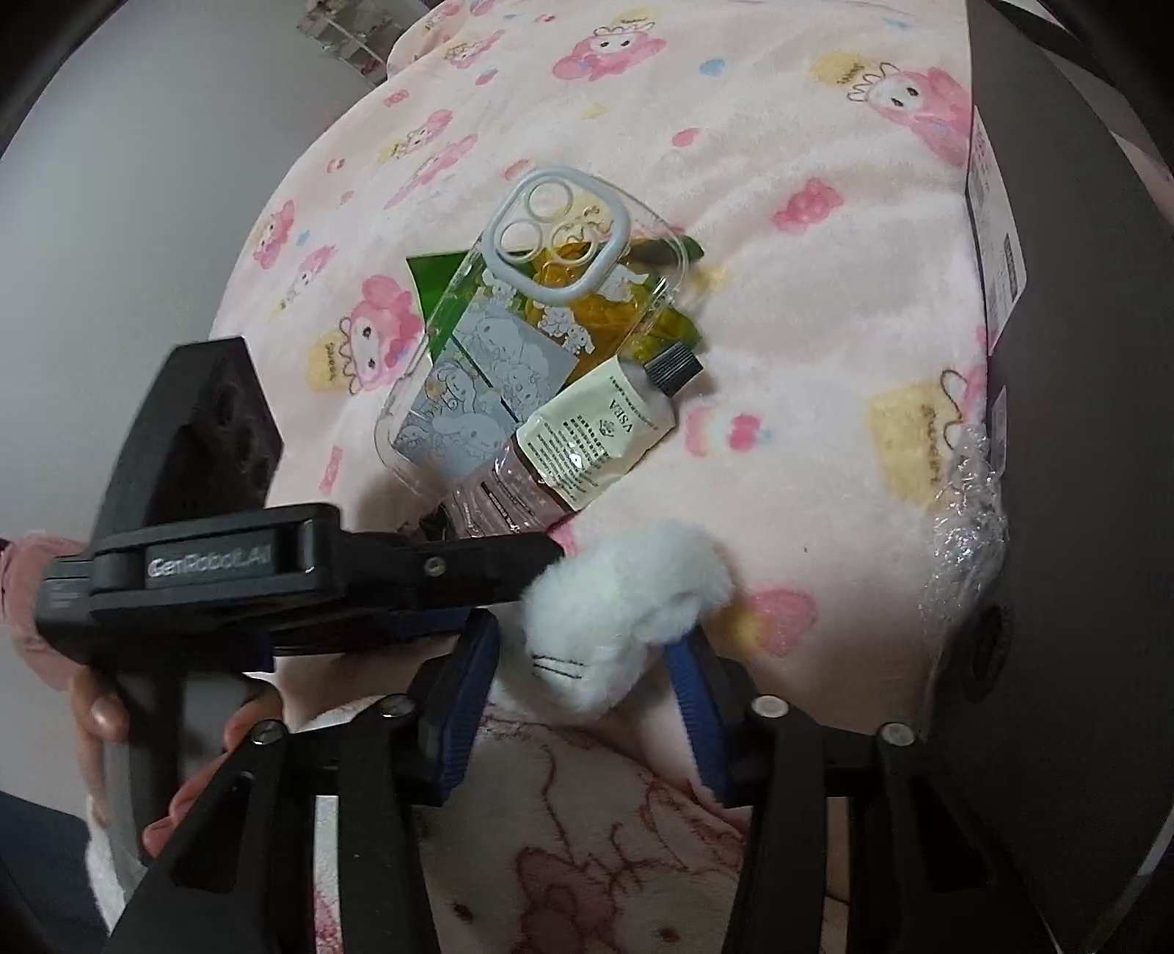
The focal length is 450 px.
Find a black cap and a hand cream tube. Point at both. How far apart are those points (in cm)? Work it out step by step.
Black cap: at (674, 365), depth ≈ 14.3 cm
Hand cream tube: at (588, 435), depth ≈ 15.0 cm
Gap across the image ≈ 3.7 cm
Depth gap = 15.0 - 14.3 = 0.7 cm
Distance = √(gap across the image² + depth gap²) = √(3.7² + 0.7²) = 3.8 cm
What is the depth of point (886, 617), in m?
0.10
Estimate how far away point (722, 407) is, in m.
0.14
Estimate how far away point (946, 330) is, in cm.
11.0
